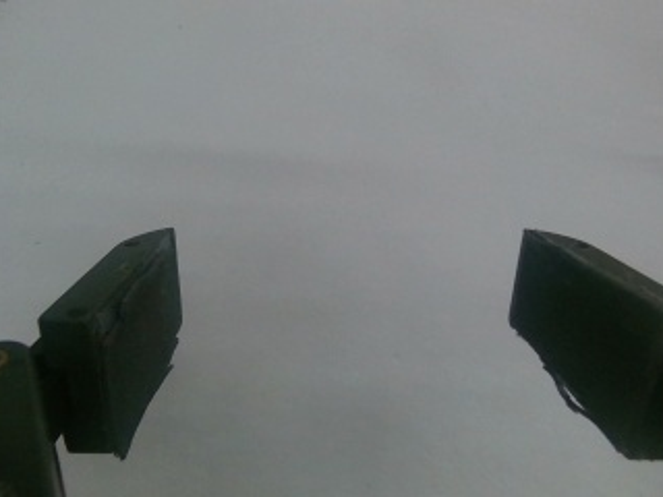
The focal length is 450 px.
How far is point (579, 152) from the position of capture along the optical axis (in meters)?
0.22

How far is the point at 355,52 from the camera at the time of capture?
216mm

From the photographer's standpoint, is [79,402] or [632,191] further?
[632,191]

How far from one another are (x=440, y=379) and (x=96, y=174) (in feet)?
0.43

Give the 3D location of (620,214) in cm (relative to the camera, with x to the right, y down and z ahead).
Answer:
(12.4, -1.5, 20.2)

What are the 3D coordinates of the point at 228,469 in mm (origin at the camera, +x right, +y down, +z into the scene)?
(-27, 57, 114)

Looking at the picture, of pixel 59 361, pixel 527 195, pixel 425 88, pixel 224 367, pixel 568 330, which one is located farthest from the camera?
pixel 425 88

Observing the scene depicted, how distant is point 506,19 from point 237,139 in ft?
0.62

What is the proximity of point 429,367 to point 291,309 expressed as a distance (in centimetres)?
4.7

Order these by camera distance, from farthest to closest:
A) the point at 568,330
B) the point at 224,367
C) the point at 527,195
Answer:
the point at 527,195
the point at 224,367
the point at 568,330

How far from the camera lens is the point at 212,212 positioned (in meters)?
0.15

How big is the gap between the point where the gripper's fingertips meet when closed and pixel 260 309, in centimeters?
4.0

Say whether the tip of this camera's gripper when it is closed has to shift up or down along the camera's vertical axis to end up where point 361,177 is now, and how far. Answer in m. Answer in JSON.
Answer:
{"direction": "up", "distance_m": 0.030}

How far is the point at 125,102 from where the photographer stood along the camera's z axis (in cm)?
16.9

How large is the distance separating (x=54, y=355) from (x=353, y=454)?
0.09 metres

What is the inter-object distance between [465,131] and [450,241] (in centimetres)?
6.2

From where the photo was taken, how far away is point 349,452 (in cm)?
12.3

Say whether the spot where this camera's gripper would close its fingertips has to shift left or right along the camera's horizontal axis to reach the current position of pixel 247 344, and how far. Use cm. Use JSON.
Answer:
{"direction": "left", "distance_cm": 2.7}

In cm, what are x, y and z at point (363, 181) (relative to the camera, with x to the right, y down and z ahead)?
(1.2, -2.6, 17.6)

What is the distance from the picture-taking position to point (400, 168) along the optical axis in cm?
18.4

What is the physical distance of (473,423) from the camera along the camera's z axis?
0.449 ft

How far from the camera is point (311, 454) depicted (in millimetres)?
121

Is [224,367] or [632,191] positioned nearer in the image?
[224,367]

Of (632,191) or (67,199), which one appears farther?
(632,191)

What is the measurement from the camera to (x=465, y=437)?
13.4cm

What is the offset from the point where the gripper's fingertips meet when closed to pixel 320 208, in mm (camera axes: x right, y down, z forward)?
(-6, -17, 52)

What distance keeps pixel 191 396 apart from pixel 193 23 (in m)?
0.17
